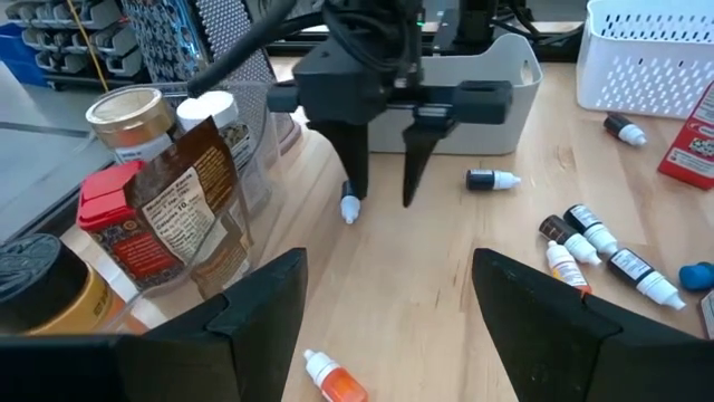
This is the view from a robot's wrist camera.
<question>After rotating the image 180 degrees, would the orange-tipped bottle near (x=556, y=262) be shown lower than the orange-capped bottle near (x=333, y=384)?</question>
<answer>yes</answer>
<question>Which direction should a lid resting on the orange-capped bottle near (x=333, y=384) be shifted in the image to cover the orange-tipped bottle near (x=556, y=262) instead, right or left?</question>
<answer>right</answer>
<question>Loading items starting from the right side of the image, is the orange-tipped bottle near (x=556, y=262) loaded before or after the orange-capped bottle near (x=333, y=384)?</question>
<answer>before</answer>
